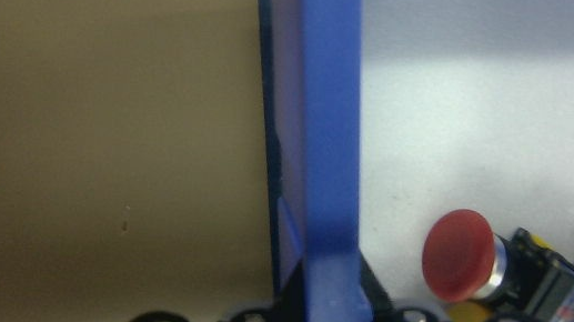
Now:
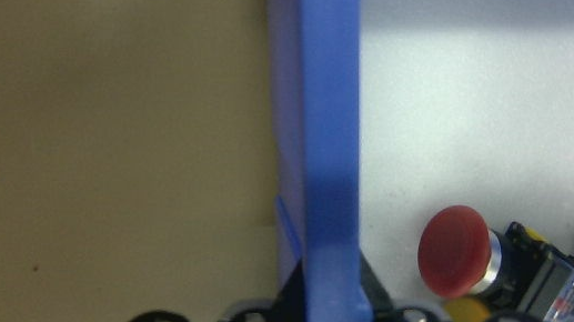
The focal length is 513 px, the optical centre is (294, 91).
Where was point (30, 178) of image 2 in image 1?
out of view
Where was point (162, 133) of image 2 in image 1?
out of view
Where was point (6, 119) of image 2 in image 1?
out of view
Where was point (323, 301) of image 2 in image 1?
moved
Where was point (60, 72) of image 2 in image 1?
out of view
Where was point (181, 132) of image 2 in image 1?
out of view
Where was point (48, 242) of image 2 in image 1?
out of view
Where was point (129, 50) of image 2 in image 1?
out of view
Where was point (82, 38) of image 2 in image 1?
out of view
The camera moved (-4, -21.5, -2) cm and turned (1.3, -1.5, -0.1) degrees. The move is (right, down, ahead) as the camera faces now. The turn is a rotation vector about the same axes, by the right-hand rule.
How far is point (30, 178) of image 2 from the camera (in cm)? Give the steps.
In image 1: out of view, so can't triangulate
Estimated depth ≈ 28.4 cm
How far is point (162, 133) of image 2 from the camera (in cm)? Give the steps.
In image 1: out of view, so can't triangulate
Estimated depth ≈ 28.5 cm
